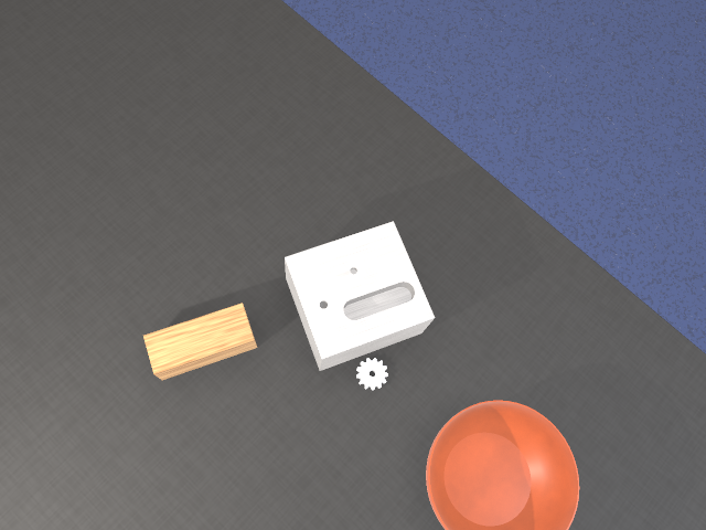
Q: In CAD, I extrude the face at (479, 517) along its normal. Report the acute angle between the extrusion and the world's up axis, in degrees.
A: approximately 1 deg
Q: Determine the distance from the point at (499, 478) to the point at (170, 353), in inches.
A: approximately 15 inches
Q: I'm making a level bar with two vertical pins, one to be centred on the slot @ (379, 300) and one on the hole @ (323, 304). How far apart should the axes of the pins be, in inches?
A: approximately 2 inches
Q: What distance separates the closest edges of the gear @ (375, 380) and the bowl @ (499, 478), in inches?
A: approximately 3 inches
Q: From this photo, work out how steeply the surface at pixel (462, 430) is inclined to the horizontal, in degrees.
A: approximately 45 deg
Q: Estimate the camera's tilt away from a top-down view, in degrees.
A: approximately 19 deg
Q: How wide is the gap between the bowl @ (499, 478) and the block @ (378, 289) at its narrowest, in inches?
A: approximately 4 inches
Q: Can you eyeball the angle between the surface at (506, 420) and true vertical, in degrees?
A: approximately 36 deg
